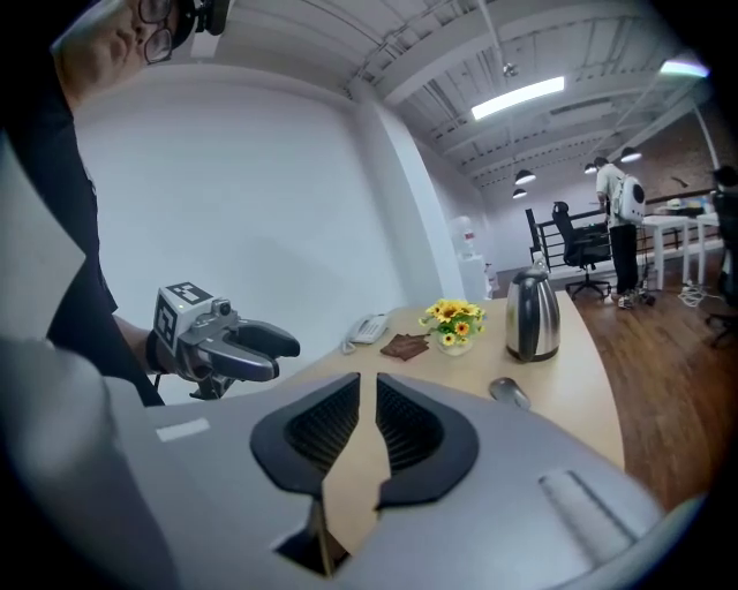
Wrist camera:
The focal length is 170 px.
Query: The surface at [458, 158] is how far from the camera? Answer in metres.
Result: approx. 3.394 m
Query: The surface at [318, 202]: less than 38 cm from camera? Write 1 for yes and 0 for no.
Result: 0
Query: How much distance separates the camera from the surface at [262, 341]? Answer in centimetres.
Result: approx. 21.8 cm
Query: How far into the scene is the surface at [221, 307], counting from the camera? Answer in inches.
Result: approx. 7.8 in
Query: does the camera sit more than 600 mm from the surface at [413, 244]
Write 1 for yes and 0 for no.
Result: 1
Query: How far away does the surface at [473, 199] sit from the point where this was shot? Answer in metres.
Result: approx. 4.083 m
